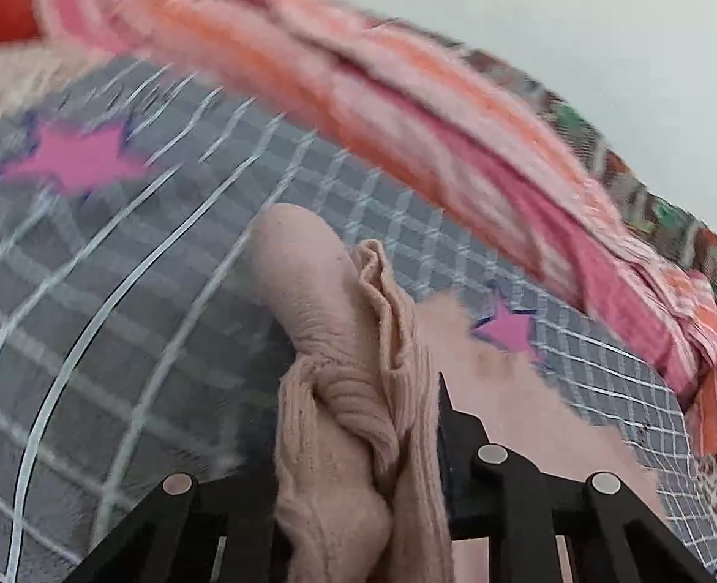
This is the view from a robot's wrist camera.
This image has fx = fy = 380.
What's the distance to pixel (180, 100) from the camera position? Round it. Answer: 35 centimeters
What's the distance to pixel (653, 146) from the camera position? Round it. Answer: 55 centimeters
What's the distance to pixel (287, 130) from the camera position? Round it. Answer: 39 centimeters
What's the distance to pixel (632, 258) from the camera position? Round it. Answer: 47 centimeters
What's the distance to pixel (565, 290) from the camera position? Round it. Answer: 48 centimeters
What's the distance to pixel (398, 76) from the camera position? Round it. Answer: 42 centimeters
